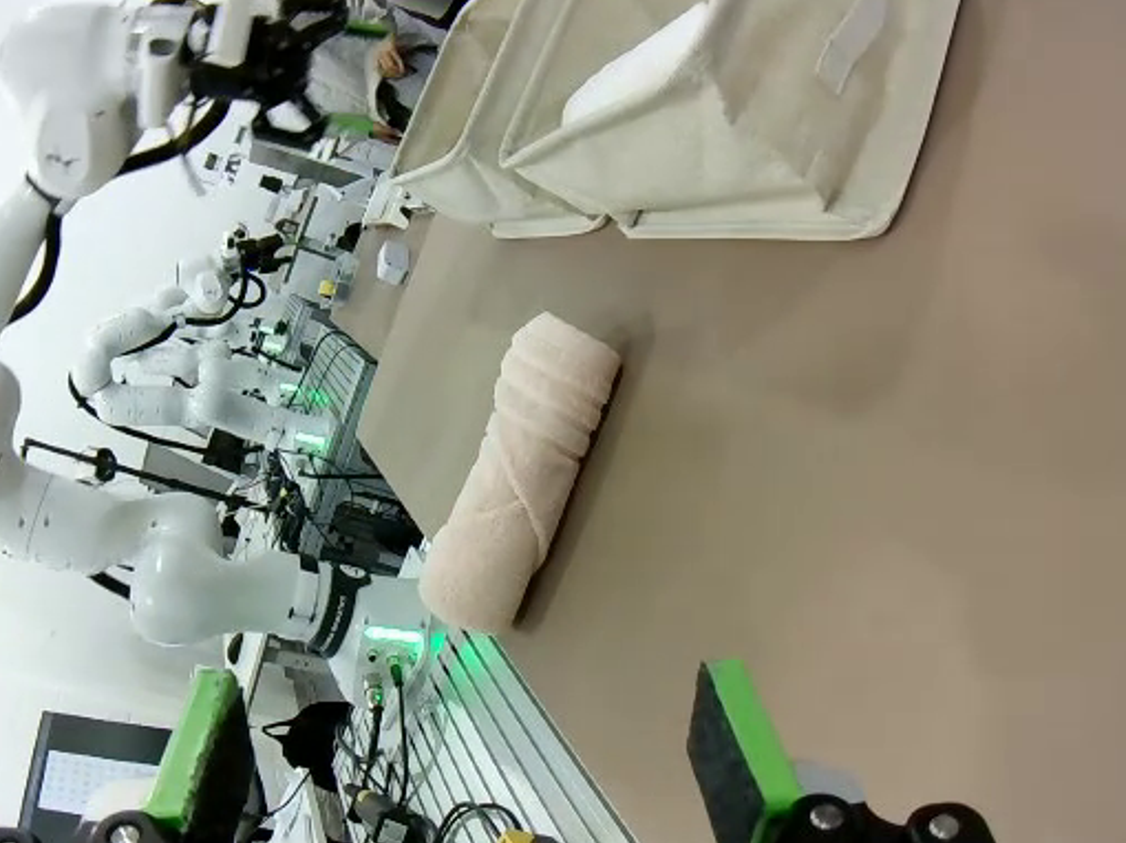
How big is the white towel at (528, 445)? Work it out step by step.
Physical size ≈ 21.3 cm
Opposite edges: (458, 624), (575, 329)
Size in pixels = sqrt((575 - 458)^2 + (624 - 329)^2) = 317 px
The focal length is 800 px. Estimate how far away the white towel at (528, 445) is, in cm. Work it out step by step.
Distance = focal length * physical size / size in pixels = 800 * 21.3 / 317 = 53.8 cm
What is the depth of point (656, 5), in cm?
53.7
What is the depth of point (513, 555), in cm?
53.1
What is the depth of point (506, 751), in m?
0.81
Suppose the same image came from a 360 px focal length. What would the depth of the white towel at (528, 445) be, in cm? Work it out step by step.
Distance = focal length * physical size / size in pixels = 360 * 21.3 / 317 = 24.2 cm
